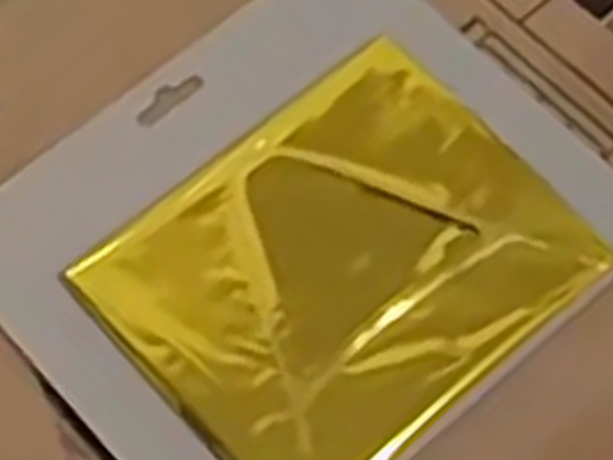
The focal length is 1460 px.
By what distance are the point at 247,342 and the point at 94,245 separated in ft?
0.211

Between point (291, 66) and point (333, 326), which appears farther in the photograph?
point (291, 66)

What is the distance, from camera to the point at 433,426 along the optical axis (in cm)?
45.9

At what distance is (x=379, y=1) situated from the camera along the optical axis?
0.533m

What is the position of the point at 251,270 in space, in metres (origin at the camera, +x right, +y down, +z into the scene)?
(-0.018, 0.013, 0.477)

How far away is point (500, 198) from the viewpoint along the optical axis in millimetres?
492

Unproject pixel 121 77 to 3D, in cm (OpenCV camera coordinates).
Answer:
(-6.6, -5.5, 52.3)

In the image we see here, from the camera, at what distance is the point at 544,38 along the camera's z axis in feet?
1.746

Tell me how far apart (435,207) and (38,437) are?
15.1 cm

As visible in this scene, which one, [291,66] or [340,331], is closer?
[340,331]

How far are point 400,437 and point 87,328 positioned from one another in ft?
0.358

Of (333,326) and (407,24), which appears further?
(407,24)

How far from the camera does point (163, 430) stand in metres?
0.465

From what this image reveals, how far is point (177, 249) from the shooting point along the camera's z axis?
0.476m

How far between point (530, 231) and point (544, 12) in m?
0.095

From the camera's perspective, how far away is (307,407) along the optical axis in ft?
1.485

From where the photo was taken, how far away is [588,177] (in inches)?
19.93

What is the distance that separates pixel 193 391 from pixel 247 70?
12.7cm

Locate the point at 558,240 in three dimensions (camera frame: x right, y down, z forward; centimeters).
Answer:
(8.4, 0.4, 48.7)

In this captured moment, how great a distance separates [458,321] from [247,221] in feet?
0.253

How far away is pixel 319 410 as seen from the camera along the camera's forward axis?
0.453 m
